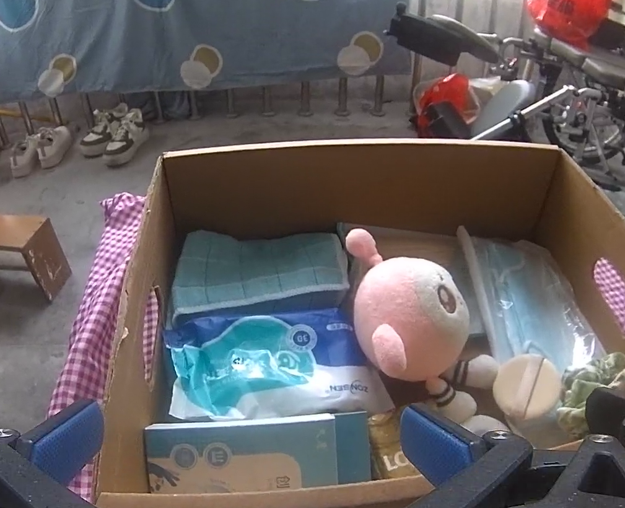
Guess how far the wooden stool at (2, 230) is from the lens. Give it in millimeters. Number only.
926
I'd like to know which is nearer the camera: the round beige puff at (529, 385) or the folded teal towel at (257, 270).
round beige puff
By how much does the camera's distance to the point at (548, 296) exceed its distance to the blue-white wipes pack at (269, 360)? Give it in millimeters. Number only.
84
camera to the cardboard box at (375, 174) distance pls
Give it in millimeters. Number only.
388
